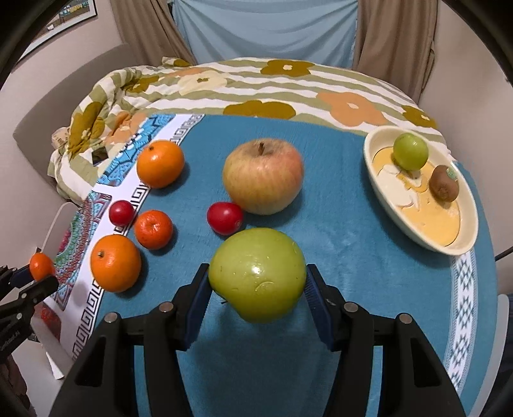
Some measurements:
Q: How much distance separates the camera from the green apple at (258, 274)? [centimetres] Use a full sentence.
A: The green apple at (258, 274) lies at roughly 8.9 centimetres from the camera.
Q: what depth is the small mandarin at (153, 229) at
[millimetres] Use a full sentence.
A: The small mandarin at (153, 229) appears at a camera distance of 164 millimetres.
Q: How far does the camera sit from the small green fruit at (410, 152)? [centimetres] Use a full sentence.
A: The camera sees the small green fruit at (410, 152) at a depth of 17.9 centimetres.
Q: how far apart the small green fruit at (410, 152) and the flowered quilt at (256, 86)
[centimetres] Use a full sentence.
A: Going straight from the small green fruit at (410, 152) to the flowered quilt at (256, 86) covers 76.8 centimetres.
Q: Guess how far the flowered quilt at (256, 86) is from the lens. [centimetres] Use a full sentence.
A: The distance between the lens and the flowered quilt at (256, 86) is 72.7 centimetres.
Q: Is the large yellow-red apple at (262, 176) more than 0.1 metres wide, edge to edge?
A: No.
